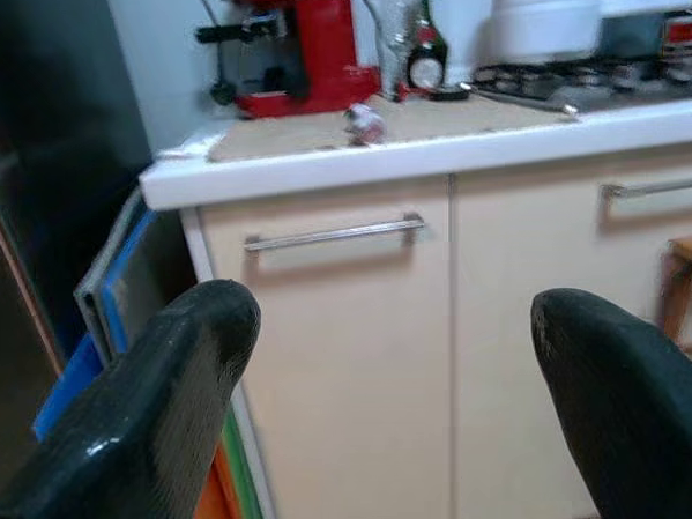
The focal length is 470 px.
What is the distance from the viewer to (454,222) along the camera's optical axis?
1.902 feet

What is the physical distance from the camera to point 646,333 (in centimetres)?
7.3

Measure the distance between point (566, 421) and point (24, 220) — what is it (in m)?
0.57

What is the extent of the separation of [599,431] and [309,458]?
71.4 centimetres

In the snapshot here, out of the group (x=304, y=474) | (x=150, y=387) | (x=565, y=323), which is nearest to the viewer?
(x=150, y=387)

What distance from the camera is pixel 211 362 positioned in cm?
8.1

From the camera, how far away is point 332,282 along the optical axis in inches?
23.17

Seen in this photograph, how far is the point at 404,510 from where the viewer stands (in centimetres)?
82.1

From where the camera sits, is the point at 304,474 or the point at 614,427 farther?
the point at 304,474

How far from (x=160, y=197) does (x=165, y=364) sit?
0.47 m

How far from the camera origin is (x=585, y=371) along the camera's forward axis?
0.262 ft

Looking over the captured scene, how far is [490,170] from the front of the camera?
1.824ft

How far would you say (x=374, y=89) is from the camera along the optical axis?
0.86 m

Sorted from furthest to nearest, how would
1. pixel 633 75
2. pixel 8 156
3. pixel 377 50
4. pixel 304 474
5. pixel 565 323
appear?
pixel 377 50, pixel 304 474, pixel 633 75, pixel 8 156, pixel 565 323

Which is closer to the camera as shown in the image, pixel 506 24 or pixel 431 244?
pixel 431 244

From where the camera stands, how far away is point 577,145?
1.784 feet

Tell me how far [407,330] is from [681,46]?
30.80 inches

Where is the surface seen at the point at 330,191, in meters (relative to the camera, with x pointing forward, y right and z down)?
(0.531, -0.017, -0.076)

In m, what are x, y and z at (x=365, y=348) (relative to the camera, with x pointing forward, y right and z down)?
(0.642, 0.026, 0.122)

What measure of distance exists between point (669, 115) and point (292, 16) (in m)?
0.60

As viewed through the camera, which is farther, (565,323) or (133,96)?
(133,96)

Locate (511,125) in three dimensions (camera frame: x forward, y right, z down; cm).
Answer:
(56.6, 19.9, -16.1)

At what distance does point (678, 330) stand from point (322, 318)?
513 mm
